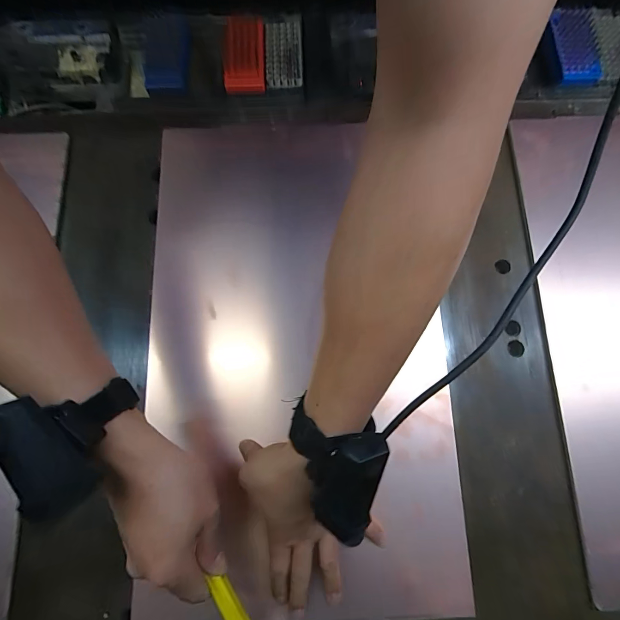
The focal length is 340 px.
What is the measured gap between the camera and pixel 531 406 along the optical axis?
1.251 ft

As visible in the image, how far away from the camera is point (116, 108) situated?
0.504 metres

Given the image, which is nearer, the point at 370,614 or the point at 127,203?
the point at 370,614

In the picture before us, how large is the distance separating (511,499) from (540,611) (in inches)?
4.24

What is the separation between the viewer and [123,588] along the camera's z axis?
1.204ft

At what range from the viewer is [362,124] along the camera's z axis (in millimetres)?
440

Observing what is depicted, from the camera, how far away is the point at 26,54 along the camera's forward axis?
521 millimetres

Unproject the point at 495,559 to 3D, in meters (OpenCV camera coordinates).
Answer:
(0.202, 0.270, 0.355)

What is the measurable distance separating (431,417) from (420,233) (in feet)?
0.899

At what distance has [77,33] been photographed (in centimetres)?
52.1

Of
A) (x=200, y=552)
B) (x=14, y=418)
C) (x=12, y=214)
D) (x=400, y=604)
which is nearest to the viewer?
(x=14, y=418)

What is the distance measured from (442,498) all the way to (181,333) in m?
0.432

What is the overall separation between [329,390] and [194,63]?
54.9cm

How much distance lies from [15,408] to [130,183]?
352mm

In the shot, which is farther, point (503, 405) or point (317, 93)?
point (317, 93)

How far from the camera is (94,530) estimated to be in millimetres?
372

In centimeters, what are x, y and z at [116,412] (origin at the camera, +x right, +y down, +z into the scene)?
(-13.8, 7.4, 25.0)

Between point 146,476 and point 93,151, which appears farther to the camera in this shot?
point 93,151

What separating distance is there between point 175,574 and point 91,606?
203mm

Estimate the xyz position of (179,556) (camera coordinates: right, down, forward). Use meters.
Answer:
(-0.095, 0.182, 0.253)

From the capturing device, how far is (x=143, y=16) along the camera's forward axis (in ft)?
1.679

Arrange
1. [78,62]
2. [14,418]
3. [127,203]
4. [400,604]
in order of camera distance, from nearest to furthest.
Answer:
1. [14,418]
2. [400,604]
3. [127,203]
4. [78,62]

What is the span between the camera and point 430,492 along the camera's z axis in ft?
1.200
